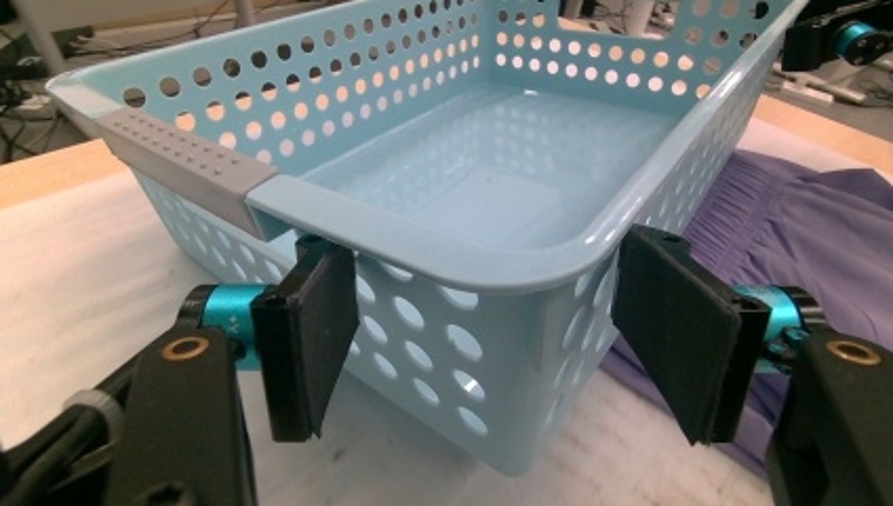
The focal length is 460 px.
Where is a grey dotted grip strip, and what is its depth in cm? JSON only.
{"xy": [205, 173], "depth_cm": 10.6}
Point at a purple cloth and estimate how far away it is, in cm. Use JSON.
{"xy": [792, 226], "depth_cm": 24.1}
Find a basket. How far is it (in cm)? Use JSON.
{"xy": [460, 135], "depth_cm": 32.2}
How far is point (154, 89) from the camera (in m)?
0.204
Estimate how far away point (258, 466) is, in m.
0.154
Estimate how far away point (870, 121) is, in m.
2.050
